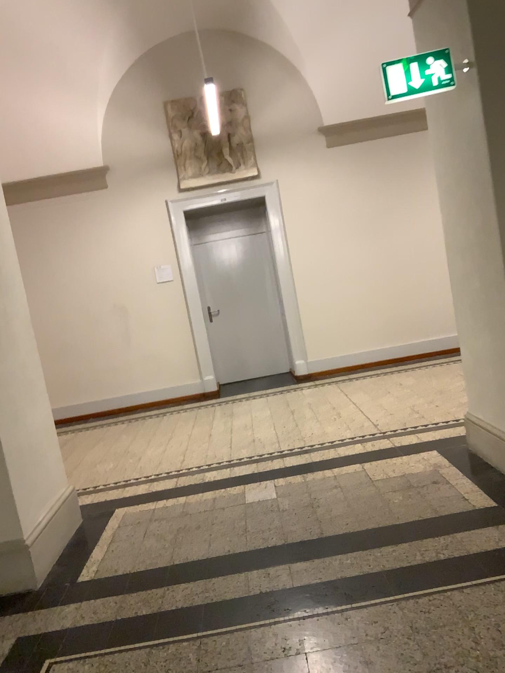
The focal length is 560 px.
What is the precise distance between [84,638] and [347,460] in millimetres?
2114

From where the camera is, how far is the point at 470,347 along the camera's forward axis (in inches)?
136

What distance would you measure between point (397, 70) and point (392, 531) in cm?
234

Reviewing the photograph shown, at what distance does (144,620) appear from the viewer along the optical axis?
2412 millimetres

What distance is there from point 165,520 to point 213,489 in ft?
1.60

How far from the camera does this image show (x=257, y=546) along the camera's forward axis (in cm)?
288

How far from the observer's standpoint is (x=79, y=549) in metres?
3.20

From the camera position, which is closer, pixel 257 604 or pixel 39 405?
pixel 257 604

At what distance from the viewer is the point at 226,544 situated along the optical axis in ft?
9.73

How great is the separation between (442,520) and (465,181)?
183cm

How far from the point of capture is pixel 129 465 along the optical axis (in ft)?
15.2

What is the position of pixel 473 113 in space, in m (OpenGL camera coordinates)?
(1.15, 1.12, -2.89)

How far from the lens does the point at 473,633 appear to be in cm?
199

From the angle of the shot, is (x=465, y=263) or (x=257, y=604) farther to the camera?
(x=465, y=263)

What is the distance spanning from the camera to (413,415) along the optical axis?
4.62 metres

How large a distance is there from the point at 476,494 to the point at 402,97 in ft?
7.11

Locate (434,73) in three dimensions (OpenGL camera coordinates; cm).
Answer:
(94, 131, -288)

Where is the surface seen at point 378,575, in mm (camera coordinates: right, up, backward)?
(553, -1070, -2432)

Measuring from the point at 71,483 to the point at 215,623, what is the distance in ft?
7.83

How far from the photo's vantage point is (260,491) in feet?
11.9
